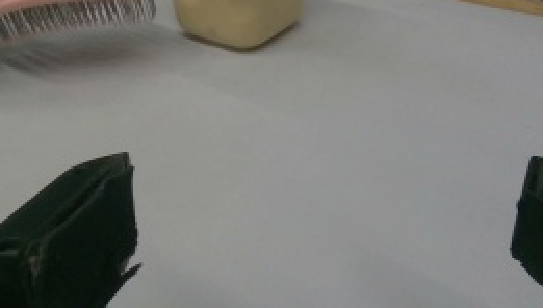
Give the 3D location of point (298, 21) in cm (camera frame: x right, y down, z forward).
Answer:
(2.3, -11.0, 37.6)

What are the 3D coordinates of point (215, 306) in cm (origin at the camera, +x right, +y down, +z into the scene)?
(-2.1, 5.8, 17.2)

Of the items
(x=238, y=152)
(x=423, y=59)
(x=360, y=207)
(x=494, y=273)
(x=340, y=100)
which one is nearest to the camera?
(x=494, y=273)

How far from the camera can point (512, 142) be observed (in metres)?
0.240

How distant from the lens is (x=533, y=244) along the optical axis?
8.5cm

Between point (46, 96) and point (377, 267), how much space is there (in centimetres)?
23.8

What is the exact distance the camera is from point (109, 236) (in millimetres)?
81

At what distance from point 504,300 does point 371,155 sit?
3.75 inches

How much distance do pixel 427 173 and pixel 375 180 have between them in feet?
0.088

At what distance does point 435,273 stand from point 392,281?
0.018 m

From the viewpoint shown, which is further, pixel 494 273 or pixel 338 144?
pixel 338 144

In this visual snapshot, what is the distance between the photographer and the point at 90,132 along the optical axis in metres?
0.266

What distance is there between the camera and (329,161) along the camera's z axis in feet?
0.772

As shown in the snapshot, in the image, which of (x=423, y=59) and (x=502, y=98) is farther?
(x=423, y=59)

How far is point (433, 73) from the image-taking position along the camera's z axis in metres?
0.302

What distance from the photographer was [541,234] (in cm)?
8.3

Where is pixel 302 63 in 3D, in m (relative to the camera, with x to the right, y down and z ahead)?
(0.022, -0.064, 0.320)

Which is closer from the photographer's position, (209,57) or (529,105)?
(529,105)

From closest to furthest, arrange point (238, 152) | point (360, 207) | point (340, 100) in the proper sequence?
point (360, 207) → point (238, 152) → point (340, 100)

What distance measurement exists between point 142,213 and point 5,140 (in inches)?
4.41

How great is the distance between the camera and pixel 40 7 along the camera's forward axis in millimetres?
306

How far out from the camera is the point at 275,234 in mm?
199

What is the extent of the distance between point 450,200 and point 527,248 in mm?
126
